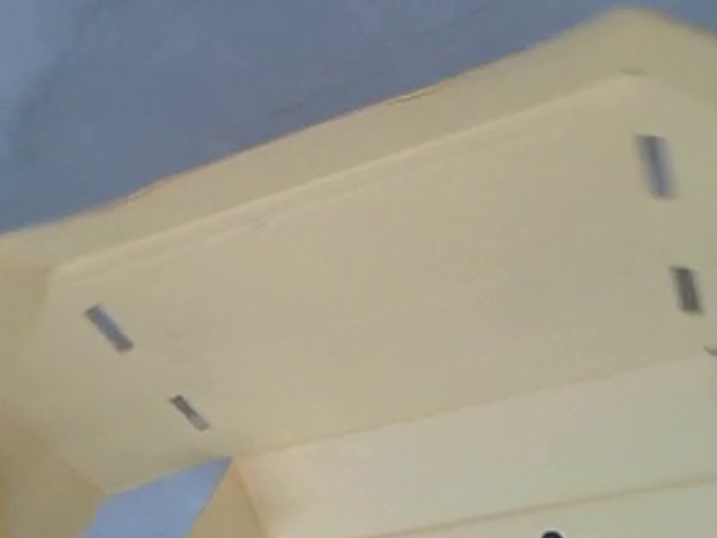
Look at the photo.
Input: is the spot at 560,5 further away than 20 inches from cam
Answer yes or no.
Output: no
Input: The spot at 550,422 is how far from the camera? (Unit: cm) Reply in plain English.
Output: The camera is separated from the spot at 550,422 by 28.3 centimetres.
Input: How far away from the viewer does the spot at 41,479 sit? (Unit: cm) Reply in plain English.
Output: The spot at 41,479 sits 28.5 centimetres from the camera.
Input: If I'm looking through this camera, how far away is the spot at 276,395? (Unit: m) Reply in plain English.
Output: The distance between the lens and the spot at 276,395 is 0.277 metres.
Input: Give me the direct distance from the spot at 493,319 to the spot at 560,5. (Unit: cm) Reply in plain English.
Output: The segment joining the spot at 493,319 and the spot at 560,5 has a length of 9.1 centimetres.
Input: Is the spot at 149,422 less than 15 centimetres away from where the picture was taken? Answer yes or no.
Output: no
